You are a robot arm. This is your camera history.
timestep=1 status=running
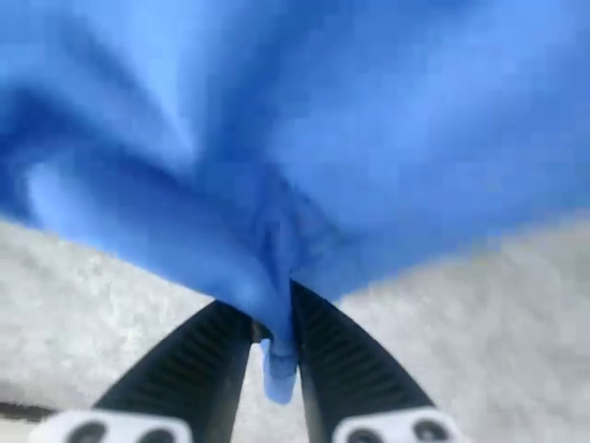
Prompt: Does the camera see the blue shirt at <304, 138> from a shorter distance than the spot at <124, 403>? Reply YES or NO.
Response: NO

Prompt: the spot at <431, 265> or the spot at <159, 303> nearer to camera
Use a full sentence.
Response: Out of the spot at <431, 265> and the spot at <159, 303>, closest to the camera is the spot at <431, 265>.

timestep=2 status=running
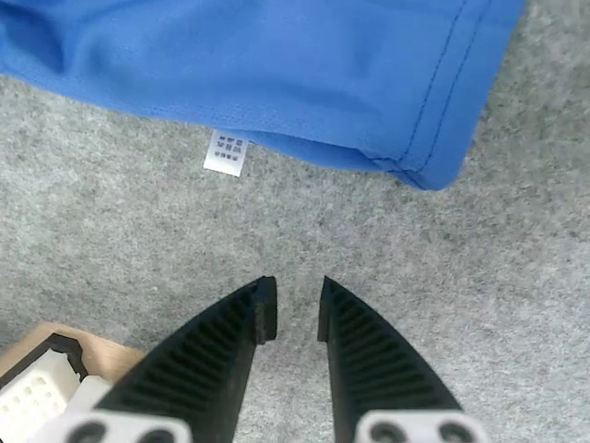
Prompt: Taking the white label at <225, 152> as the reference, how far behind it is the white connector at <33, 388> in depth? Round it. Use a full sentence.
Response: Depth-wise, the white connector at <33, 388> exceeds the white label at <225, 152> by 7 cm.

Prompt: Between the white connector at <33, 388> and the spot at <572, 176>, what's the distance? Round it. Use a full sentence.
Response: A straight line from the white connector at <33, 388> to the spot at <572, 176> would be 28 cm long.

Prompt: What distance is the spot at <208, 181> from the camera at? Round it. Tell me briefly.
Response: The spot at <208, 181> is at a depth of 18 cm.

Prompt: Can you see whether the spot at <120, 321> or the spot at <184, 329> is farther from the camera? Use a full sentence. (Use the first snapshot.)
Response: As for the spot at <120, 321> and the spot at <184, 329>, the farther away is the spot at <120, 321>.

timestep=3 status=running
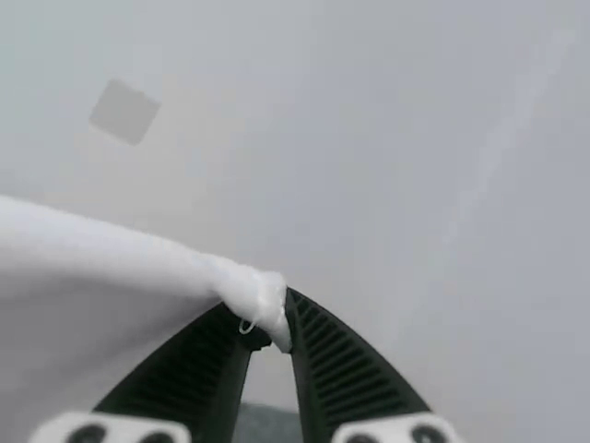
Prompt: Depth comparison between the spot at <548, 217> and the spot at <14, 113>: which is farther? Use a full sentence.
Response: From the camera's viewpoint, the farther of the spot at <548, 217> and the spot at <14, 113> is the spot at <548, 217>.

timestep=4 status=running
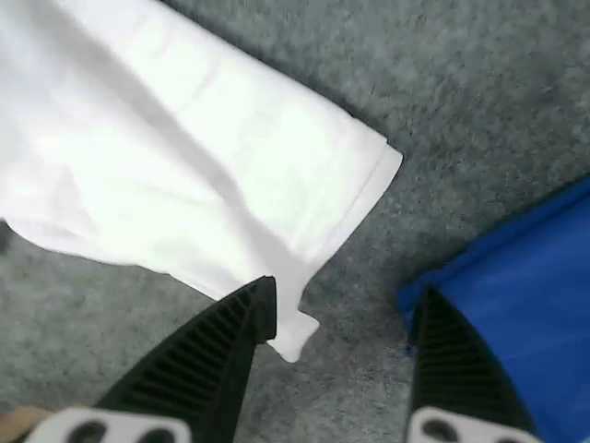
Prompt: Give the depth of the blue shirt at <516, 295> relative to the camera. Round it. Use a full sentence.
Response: The range from the camera to the blue shirt at <516, 295> is 23 cm.

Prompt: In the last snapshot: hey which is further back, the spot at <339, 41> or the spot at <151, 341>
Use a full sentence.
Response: Measured from the camera, the farther of the spot at <339, 41> and the spot at <151, 341> is the spot at <151, 341>.

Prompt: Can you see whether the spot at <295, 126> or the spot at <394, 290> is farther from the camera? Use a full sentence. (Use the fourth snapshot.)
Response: Between the spot at <295, 126> and the spot at <394, 290>, the more distant from the lens is the spot at <394, 290>.

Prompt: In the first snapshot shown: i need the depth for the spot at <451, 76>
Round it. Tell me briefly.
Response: The depth of the spot at <451, 76> is 10 cm.

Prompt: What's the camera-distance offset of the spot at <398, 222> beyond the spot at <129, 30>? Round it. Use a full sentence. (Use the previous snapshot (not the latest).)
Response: With the spot at <129, 30> set to zero depth, the spot at <398, 222> sits at 16 cm.

